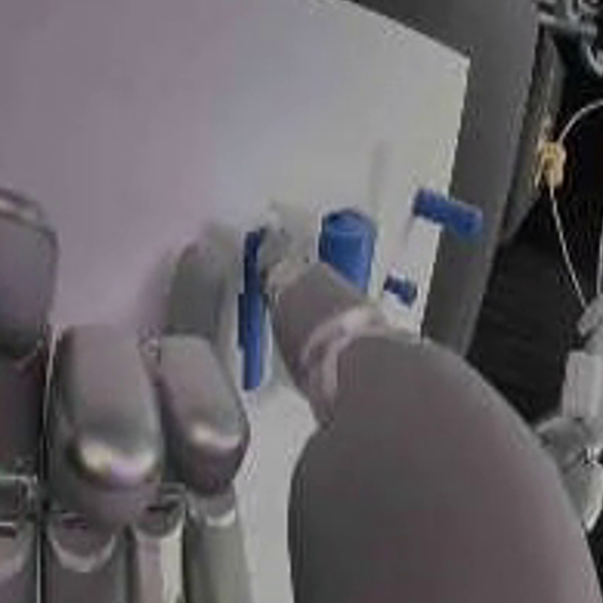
range to pixel x=85, y=313	10.4 cm.
pixel x=437, y=292 z-depth	43.8 cm.
range to pixel x=286, y=205	16.8 cm.
farther object (pixel x=143, y=218 | pixel x=227, y=168)	Pixel x=227, y=168.
pixel x=437, y=292 → pixel x=508, y=372 length	139.4 cm.
pixel x=508, y=372 rearward offset from pixel x=137, y=72	151.3 cm.
